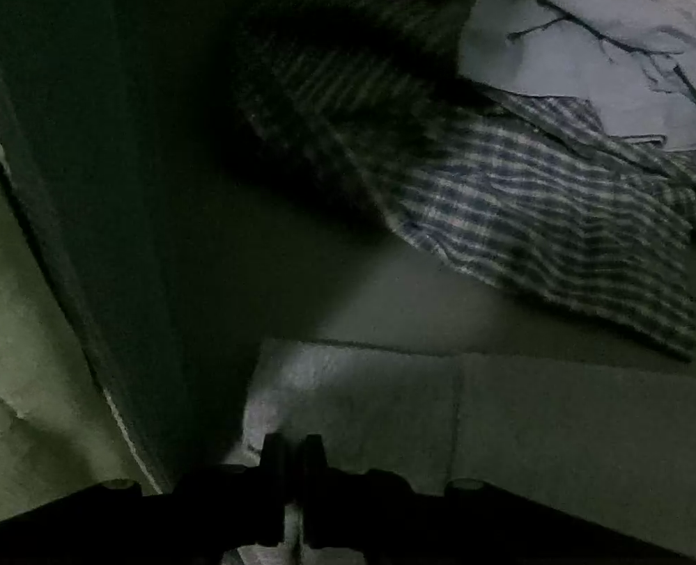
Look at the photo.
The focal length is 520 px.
By what amount is pixel (573, 46) deeper than the plaid shirt at (524, 194)? Roughly 2.0 in.
By what amount is pixel (549, 416) deeper than pixel (45, 269)? Roughly 4.2 in.
By what amount is pixel (194, 259) deeper than pixel (526, 380)? Roughly 1.3 in.
By what amount is pixel (230, 30) deeper than pixel (534, 338)? Roughly 4.4 in.
Could you tell me how far apart the plaid shirt at (524, 194) and pixel (534, 338) really are? Roughly 3.5 in.
